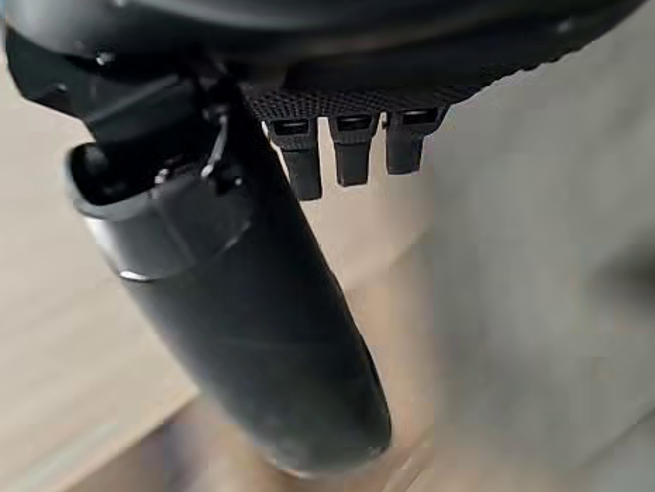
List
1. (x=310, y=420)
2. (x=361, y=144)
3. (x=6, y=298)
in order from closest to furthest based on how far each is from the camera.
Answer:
(x=310, y=420) → (x=361, y=144) → (x=6, y=298)

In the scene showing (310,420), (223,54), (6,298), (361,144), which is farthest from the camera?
(6,298)

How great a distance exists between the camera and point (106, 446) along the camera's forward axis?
0.451 metres

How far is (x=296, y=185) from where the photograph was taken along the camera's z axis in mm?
140

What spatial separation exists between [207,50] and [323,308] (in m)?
0.045

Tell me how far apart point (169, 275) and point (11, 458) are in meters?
0.470

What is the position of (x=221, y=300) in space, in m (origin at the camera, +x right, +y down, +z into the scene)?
(-0.016, 0.009, 0.065)

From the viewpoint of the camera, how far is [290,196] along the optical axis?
0.069 metres

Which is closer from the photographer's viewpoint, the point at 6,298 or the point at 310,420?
the point at 310,420

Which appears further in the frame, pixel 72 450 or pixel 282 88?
pixel 72 450

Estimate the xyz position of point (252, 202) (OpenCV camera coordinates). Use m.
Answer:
(-0.011, -0.006, 0.062)

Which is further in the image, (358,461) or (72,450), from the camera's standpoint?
(72,450)

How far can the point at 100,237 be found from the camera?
0.058m

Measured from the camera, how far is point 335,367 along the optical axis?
0.265ft

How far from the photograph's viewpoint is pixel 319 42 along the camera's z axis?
52 mm

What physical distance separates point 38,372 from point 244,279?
0.456 meters

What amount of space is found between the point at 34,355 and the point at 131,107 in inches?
18.11

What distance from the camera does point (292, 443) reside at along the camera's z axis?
0.087 meters

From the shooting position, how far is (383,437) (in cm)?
9.9

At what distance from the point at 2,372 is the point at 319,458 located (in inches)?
17.02

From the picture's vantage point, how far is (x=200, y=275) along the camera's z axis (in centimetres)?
6.2

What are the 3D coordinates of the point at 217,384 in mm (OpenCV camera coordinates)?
(-20, 25, 76)

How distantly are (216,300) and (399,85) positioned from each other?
45mm
